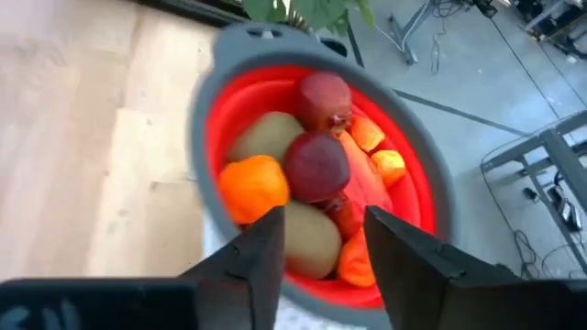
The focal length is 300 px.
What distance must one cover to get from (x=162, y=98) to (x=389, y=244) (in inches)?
15.63

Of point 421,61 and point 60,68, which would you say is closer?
point 60,68

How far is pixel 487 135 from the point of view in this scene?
2.887 meters

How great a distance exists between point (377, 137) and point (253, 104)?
4.30 inches

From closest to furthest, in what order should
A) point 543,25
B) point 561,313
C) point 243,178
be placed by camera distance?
1. point 561,313
2. point 243,178
3. point 543,25

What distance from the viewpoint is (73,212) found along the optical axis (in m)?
0.294

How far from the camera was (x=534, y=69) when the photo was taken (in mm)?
4164

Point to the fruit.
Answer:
(317, 165)

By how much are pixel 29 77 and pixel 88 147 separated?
0.107 metres

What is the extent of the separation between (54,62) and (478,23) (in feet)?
17.862

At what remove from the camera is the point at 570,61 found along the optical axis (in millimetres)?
4545

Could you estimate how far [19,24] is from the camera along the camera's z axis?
1.175 ft

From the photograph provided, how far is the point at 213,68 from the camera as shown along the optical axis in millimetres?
173

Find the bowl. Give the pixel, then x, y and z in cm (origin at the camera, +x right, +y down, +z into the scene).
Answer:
(228, 55), at (-4.1, -6.9, 18.3)

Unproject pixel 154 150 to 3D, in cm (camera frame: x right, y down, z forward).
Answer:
(-17.3, -2.0, 36.3)

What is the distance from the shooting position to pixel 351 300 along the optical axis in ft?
0.542

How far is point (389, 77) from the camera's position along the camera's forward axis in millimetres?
2512

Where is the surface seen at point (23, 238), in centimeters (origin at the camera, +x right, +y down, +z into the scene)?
(-24.7, 6.6, 26.7)

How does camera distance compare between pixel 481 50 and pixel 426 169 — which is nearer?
pixel 426 169
